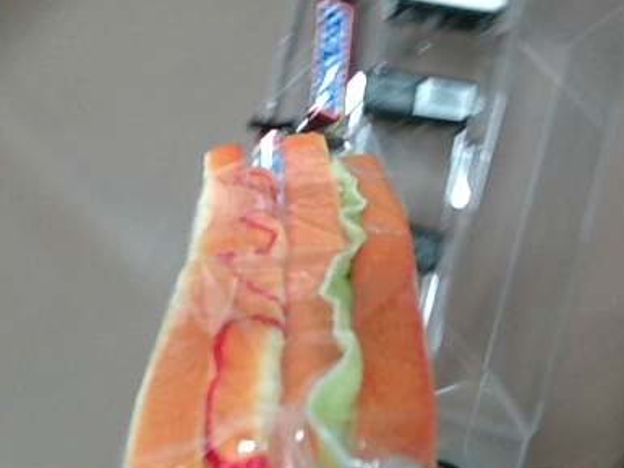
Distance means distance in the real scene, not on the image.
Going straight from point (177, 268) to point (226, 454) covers 46.7 centimetres.
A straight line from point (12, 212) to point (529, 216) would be 45.2 centimetres long.
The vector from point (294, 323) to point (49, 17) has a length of 53.2 centimetres.
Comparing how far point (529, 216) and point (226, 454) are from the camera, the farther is point (529, 216).
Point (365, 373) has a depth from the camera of 10.9 centimetres.
